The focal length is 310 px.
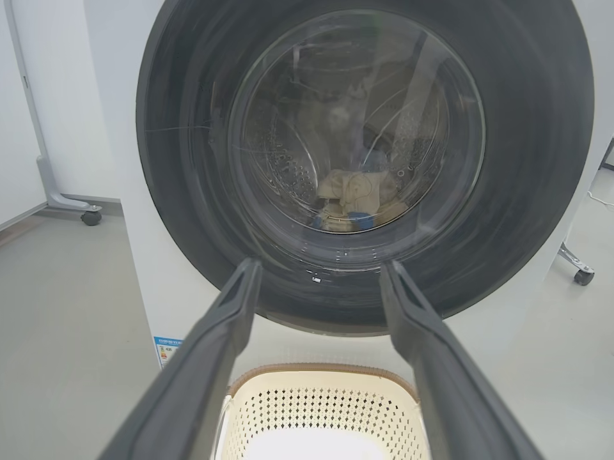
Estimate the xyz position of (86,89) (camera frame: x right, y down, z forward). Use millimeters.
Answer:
(-705, -448, 990)

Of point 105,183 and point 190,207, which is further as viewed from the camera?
point 105,183

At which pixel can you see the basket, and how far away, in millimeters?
[320, 402], 532 millimeters

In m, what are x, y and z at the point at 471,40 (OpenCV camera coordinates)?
(0.159, -0.184, 0.289)

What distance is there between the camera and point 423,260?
1.360 ft

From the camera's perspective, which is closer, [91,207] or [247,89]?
[247,89]

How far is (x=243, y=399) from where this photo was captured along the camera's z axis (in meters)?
0.482

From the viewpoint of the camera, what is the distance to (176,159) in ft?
1.150

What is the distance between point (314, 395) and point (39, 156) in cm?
124.2

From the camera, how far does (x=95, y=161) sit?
1.112 meters

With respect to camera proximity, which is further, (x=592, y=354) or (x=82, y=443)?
(x=592, y=354)

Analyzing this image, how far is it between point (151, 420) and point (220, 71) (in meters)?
0.338

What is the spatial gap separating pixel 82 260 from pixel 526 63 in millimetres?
1166

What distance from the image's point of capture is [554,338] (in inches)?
30.74

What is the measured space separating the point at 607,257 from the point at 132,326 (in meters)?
1.645

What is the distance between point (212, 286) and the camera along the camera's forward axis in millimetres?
466

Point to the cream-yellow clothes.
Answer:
(357, 191)

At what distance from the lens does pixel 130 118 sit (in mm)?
356

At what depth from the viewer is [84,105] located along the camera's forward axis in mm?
1016
